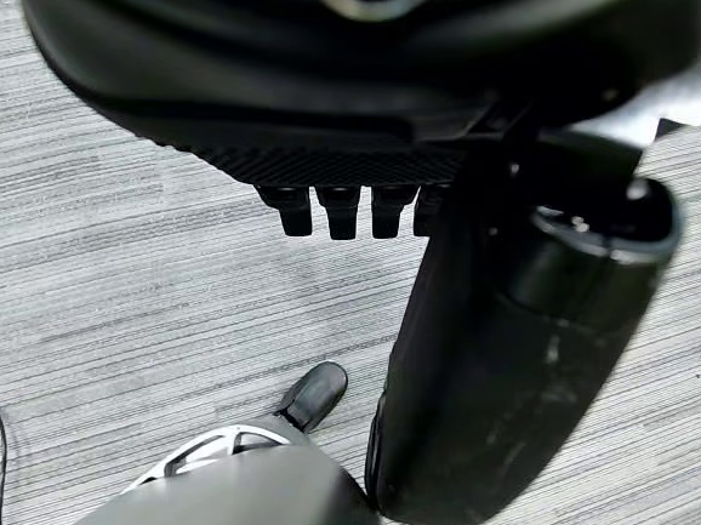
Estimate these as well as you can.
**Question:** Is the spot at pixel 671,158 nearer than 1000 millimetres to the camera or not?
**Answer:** Yes.

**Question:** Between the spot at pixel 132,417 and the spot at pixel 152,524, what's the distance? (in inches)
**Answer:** It's about 22.8 inches.

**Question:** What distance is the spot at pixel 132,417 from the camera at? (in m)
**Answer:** The depth is 0.568 metres.

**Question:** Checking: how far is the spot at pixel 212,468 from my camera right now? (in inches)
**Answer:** Estimated at 5.1 inches.

